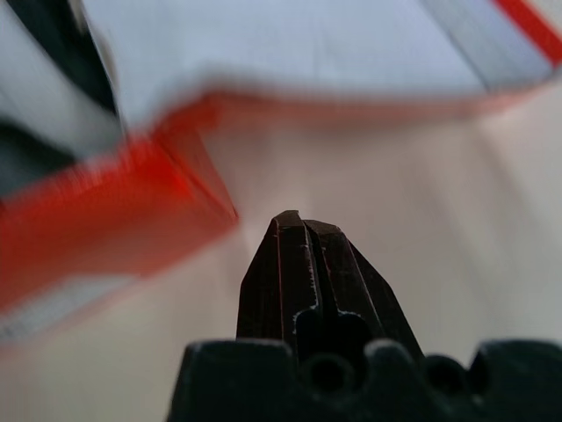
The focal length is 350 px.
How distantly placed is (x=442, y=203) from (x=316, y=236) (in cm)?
9.3

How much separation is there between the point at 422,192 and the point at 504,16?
0.288ft

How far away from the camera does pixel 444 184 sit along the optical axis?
152 mm

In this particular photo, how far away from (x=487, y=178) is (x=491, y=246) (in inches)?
1.19

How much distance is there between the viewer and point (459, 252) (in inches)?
5.65

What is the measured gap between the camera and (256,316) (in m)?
0.064

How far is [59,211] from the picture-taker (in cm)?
7.2

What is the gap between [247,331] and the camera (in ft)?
0.204

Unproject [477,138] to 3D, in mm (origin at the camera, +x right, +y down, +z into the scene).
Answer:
(90, -32, 157)

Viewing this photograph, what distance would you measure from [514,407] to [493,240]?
11.3 centimetres

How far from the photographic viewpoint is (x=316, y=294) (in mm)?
65

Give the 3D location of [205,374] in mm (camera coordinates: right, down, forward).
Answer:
(-11, 24, 51)

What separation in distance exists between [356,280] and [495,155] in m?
0.124

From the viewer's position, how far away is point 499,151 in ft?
0.508

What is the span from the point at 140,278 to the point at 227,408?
88 mm

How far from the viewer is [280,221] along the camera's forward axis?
8.5 cm

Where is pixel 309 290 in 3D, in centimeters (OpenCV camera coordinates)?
(0.6, 1.5, 6.5)

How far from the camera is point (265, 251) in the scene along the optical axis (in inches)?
3.00
